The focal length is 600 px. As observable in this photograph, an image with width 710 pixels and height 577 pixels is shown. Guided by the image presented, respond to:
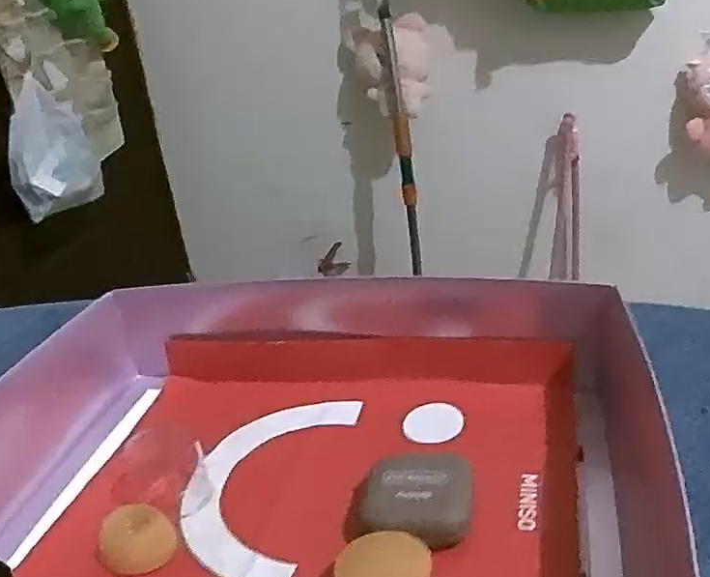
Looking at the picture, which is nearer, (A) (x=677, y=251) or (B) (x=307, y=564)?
(B) (x=307, y=564)

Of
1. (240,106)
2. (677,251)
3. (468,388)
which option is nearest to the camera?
(468,388)

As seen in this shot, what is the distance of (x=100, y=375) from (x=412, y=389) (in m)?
0.202

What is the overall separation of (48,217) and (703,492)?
49.41 inches

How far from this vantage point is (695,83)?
1.130 meters

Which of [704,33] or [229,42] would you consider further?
[229,42]

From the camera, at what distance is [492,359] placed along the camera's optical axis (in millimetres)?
325

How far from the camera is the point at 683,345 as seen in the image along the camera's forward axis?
1.208ft

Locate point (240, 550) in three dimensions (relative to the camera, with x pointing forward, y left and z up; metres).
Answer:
(0.241, 0.050, -0.115)

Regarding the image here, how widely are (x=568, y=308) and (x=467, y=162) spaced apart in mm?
1165

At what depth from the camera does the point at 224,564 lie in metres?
0.233

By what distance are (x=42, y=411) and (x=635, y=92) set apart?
136.7 centimetres

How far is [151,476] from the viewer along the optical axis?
29.4cm

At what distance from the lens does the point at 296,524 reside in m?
0.254

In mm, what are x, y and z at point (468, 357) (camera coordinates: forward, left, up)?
(329, -64, -37)

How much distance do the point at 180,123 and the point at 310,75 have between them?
0.393 metres

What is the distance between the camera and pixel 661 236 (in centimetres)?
135.0

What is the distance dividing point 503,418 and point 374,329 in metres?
0.089

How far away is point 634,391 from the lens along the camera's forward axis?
23.7cm

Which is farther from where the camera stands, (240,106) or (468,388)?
(240,106)

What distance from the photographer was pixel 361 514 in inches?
9.21

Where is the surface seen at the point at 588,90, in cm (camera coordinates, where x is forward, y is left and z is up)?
(126.7, -54.5, 48.7)

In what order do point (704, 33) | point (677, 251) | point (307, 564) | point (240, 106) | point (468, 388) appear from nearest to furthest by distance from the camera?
point (307, 564)
point (468, 388)
point (704, 33)
point (677, 251)
point (240, 106)
